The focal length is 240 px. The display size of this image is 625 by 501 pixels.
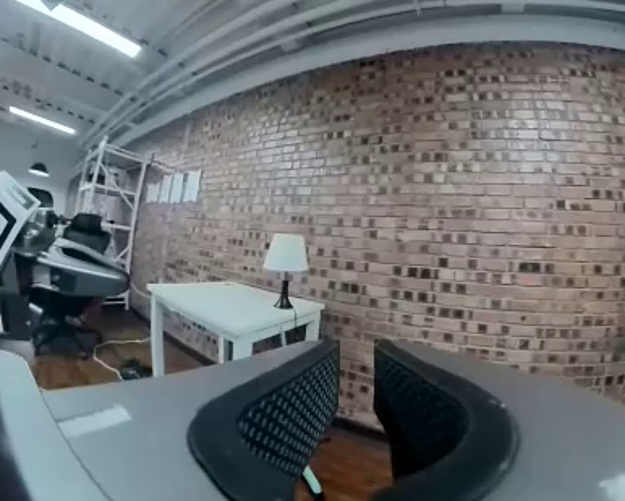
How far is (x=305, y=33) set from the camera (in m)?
1.314

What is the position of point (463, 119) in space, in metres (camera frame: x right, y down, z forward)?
(0.769, -0.680, 0.994)

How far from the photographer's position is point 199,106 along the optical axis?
2.263 meters

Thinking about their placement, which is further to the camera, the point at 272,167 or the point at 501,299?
the point at 272,167

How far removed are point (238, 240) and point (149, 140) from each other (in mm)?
2471

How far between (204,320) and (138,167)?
9.977 ft

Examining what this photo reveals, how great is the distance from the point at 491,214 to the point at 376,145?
0.723 meters

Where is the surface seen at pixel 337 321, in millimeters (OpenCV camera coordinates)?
(132, 396, 1332)

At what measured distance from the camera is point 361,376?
48.90 inches

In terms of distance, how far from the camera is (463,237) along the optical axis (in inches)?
39.41

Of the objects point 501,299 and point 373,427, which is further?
point 373,427

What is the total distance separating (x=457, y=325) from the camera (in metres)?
1.004

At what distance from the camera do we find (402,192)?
3.828 feet

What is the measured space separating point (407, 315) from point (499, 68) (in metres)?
1.461

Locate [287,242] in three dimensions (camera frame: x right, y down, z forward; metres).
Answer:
(-0.119, -0.037, 1.160)

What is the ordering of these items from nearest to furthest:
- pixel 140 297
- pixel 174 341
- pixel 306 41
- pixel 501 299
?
pixel 501 299, pixel 306 41, pixel 174 341, pixel 140 297

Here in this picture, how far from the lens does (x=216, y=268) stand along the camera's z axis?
188.2 centimetres

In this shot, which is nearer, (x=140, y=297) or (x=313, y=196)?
(x=313, y=196)

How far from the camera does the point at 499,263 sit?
911mm

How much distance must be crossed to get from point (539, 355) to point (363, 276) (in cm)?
96.1

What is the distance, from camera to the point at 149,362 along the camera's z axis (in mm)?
1779

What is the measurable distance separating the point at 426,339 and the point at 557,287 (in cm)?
67.1

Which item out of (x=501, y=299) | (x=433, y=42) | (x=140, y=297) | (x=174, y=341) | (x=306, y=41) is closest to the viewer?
(x=501, y=299)
